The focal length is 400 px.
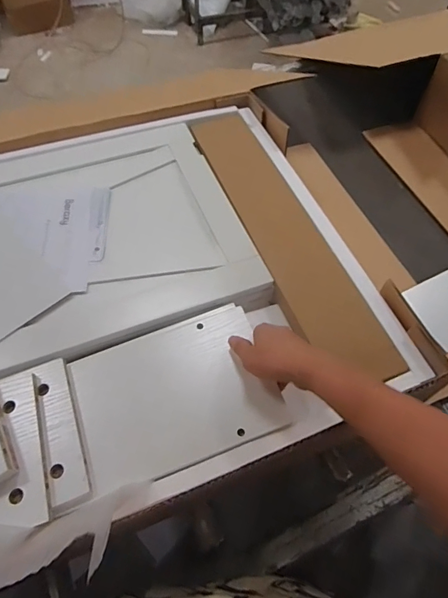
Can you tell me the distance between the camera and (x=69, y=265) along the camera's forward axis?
586 millimetres

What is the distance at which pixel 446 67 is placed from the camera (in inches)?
34.46

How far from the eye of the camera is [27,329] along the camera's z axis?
529 mm

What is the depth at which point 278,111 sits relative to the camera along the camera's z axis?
104.0cm

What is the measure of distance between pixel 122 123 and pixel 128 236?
26.4 centimetres

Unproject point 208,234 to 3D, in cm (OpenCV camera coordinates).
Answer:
(-2.5, -10.1, 63.4)

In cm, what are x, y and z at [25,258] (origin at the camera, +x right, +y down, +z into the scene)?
(-28.9, -5.9, 58.8)

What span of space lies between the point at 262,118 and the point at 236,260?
0.339 metres

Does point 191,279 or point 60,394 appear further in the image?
point 191,279

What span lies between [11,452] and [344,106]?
99.9 cm

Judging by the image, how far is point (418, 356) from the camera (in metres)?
0.518

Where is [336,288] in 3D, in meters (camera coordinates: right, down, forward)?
(0.196, -0.018, 0.706)

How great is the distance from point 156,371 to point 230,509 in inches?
8.18

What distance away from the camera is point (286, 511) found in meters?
0.545

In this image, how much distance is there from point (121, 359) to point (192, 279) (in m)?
0.157

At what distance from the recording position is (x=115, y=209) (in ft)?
2.122

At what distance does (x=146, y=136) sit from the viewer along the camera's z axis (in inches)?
28.90

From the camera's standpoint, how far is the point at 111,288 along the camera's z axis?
1.893 ft

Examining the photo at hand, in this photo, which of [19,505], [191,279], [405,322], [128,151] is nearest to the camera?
[19,505]

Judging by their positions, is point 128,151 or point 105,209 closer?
point 105,209

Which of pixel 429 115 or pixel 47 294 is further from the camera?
pixel 429 115

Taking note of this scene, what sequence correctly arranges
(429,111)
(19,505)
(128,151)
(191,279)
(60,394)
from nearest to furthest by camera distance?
1. (19,505)
2. (60,394)
3. (191,279)
4. (128,151)
5. (429,111)

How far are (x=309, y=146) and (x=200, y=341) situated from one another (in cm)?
60.8
